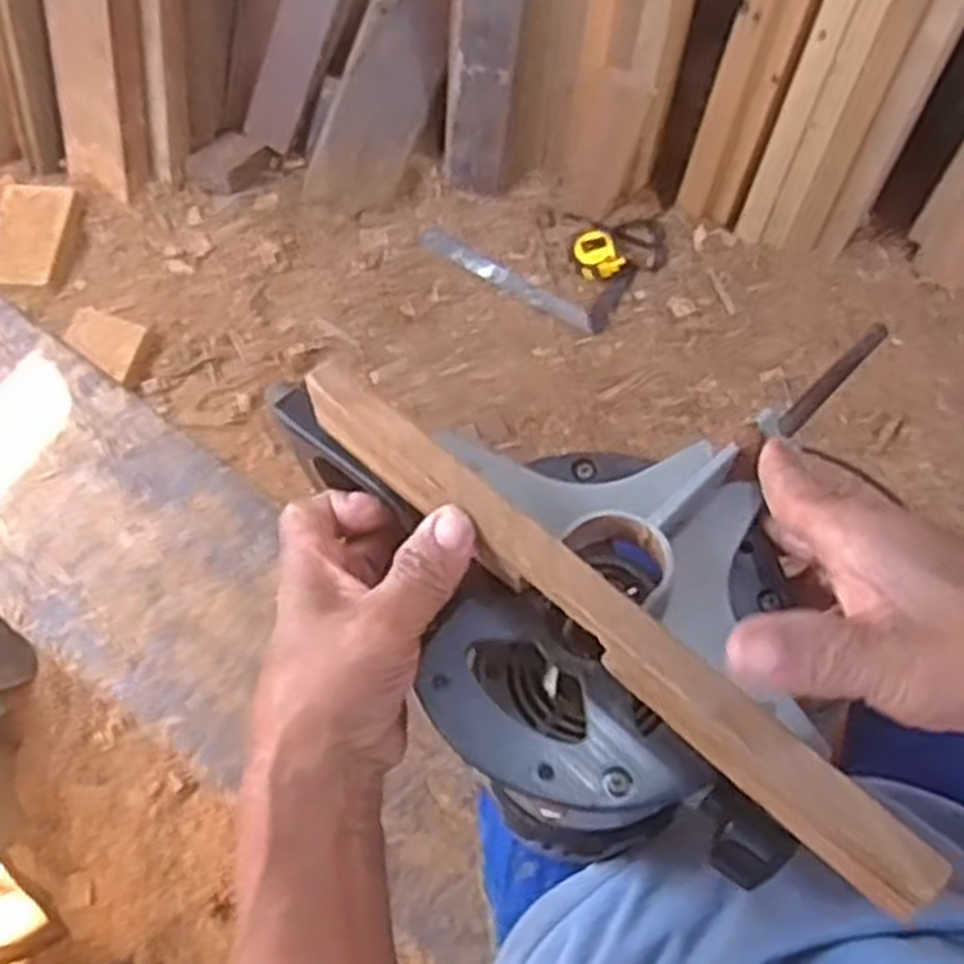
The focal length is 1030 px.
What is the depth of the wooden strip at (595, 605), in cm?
39.2
